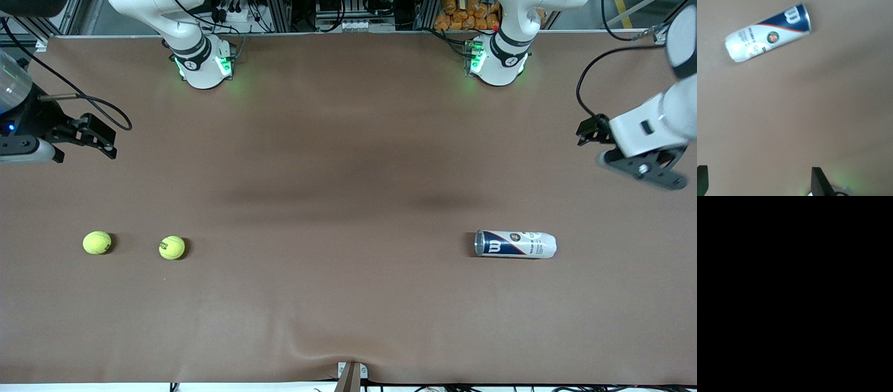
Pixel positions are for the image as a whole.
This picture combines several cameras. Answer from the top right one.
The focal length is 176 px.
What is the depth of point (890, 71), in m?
0.51
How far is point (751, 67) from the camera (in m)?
0.52
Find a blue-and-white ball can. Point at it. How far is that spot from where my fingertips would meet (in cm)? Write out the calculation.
Where the fingertips would meet: pixel (760, 176), depth ~ 16.4 cm
Blue-and-white ball can: pixel (767, 38), depth ~ 42.3 cm
Ahead = object depth - fingertip depth = 42.3 - 16.4 = 25.9 cm
Right of the fingertips ~ 0.2 cm
Down from the fingertips ~ -23.6 cm
Distance = sqrt(ahead**2 + right**2 + down**2) = sqrt(25.9**2 + 0.2**2 + (-23.6)**2) = 35.0 cm
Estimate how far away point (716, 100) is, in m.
0.56
